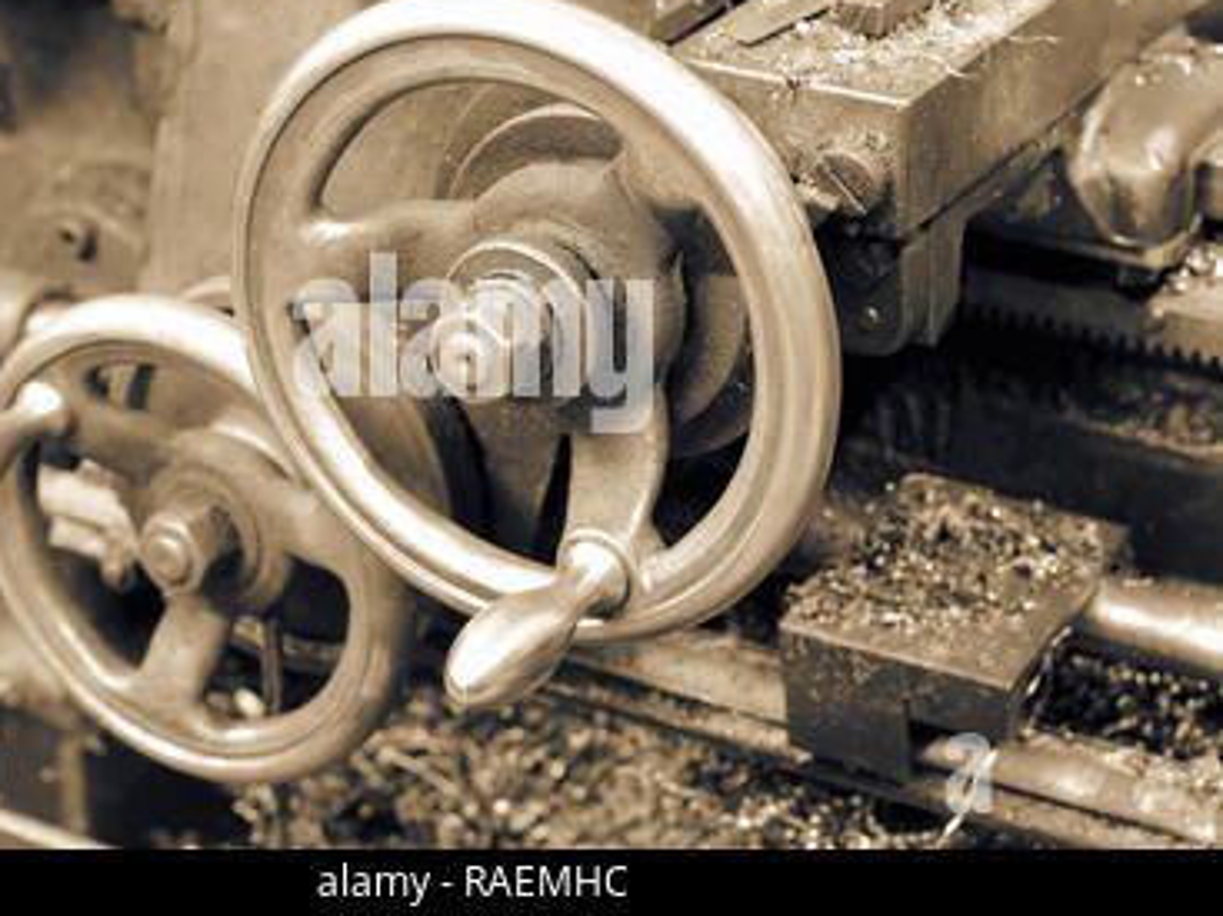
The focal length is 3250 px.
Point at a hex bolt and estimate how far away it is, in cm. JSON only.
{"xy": [494, 341], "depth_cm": 94.7}
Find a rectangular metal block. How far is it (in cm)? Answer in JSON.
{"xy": [924, 88], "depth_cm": 96.3}
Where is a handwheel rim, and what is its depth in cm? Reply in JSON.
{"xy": [728, 208], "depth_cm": 90.5}
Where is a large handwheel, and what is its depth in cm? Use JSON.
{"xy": [561, 248], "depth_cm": 97.0}
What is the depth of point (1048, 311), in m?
1.12
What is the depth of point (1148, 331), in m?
1.09
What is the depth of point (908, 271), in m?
0.99
